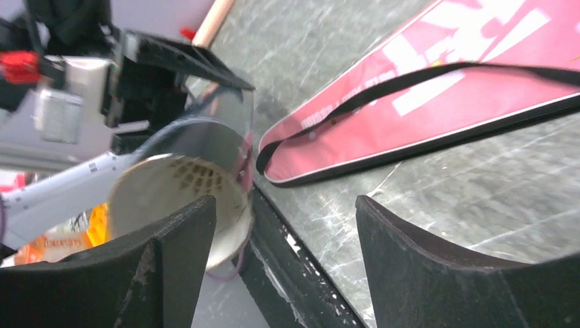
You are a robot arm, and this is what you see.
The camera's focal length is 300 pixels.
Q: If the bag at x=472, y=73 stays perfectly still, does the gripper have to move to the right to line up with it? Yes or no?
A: yes
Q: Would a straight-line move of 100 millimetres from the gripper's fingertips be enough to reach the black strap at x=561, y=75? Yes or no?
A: no
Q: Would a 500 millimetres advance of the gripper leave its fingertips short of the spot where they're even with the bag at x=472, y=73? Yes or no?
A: no
